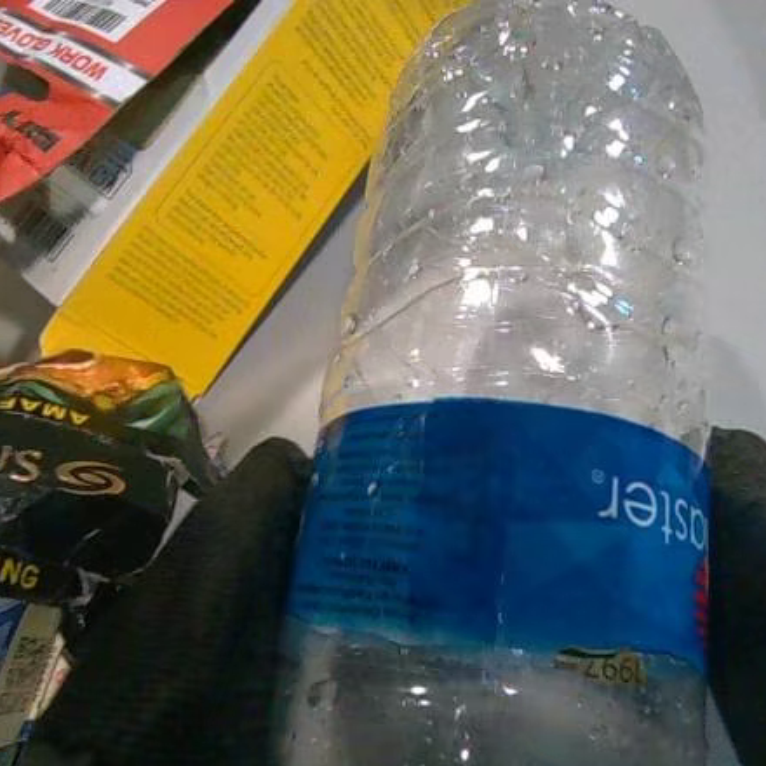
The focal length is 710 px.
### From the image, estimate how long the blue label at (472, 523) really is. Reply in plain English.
Maybe 0.044 metres.

